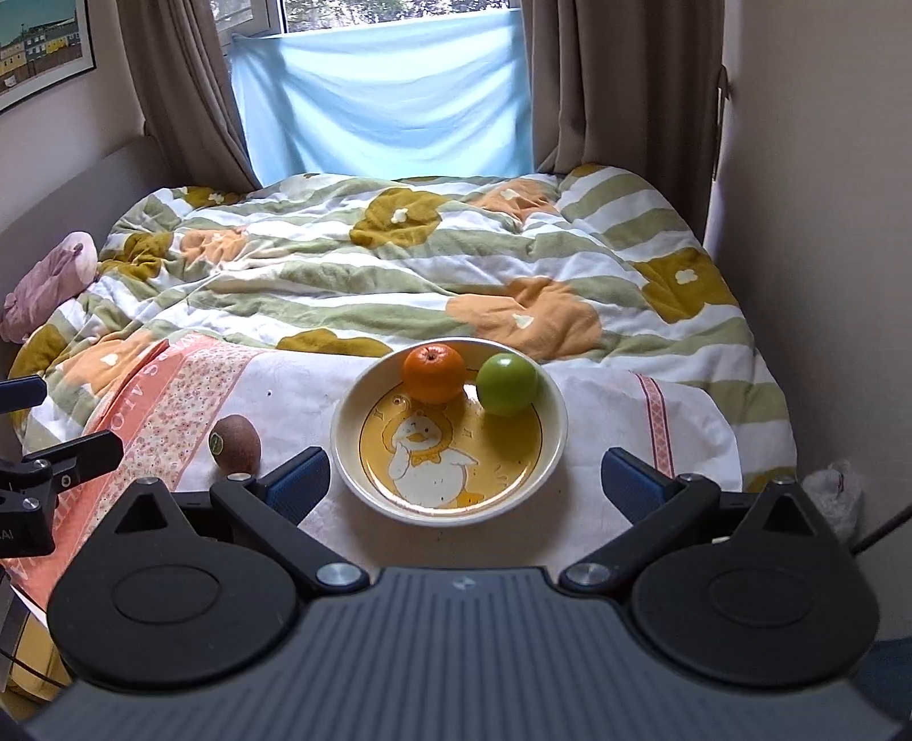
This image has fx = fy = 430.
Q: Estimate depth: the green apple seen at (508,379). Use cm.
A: 36.0 centimeters.
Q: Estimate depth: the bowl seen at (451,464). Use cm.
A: 35.1 centimeters.
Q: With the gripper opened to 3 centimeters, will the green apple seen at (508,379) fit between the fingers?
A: No.
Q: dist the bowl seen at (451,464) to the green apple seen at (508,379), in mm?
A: Around 87 millimeters.
